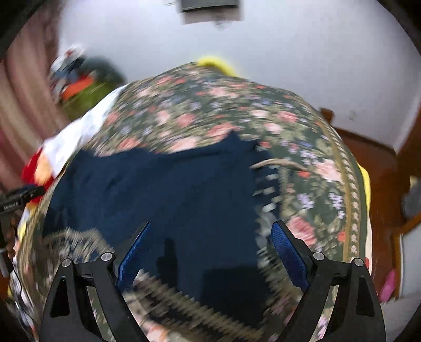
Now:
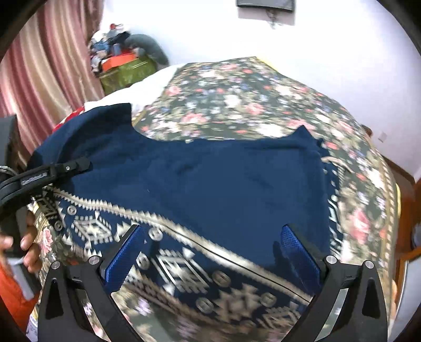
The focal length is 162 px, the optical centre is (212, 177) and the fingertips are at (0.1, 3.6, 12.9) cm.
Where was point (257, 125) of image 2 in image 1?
[175, 141]
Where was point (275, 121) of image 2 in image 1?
[195, 132]
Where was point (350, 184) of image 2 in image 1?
[286, 188]
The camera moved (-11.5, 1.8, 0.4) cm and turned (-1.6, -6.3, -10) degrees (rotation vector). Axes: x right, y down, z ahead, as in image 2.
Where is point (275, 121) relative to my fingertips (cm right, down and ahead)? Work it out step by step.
Match in image 1: (195, 132)
Lens distortion: too large to triangulate
Estimated depth ≈ 30.7 cm
Right of the camera ≈ 13.3 cm
Down from the camera ≈ -11.8 cm
Offset = (right, down, depth) - fingertips = (13.3, -11.8, 30.7) - (0.1, 3.6, 12.9) = (13.2, -15.4, 17.8) cm
Is that point where the fingertips would close? no
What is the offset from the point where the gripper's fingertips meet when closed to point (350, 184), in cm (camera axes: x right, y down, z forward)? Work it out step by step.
Match in image 1: (286, 188)
Lens distortion: too large to triangulate
Estimated depth ≈ 20.3 cm
Right of the camera ≈ 24.0 cm
Down from the camera ≈ 1.2 cm
Offset = (right, down, depth) - fingertips = (24.0, 1.2, 20.3) - (0.1, 3.6, 12.9) = (23.9, -2.4, 7.4) cm
Is that point where the fingertips would close? no
